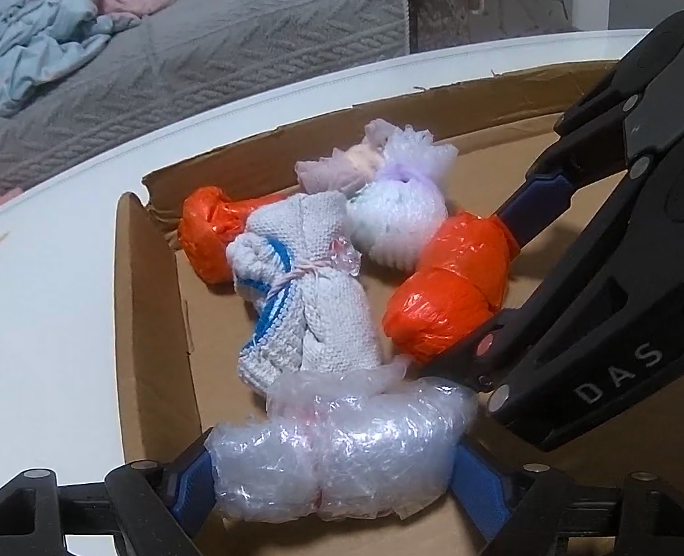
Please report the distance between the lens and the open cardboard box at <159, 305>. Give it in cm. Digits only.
19.6
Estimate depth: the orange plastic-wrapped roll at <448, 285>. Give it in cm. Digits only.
16.5
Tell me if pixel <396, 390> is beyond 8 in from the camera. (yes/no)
no
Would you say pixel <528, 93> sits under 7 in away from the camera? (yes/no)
no
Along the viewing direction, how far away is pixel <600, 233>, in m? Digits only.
0.100
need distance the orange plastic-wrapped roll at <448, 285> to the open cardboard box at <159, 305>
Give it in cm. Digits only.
11.6
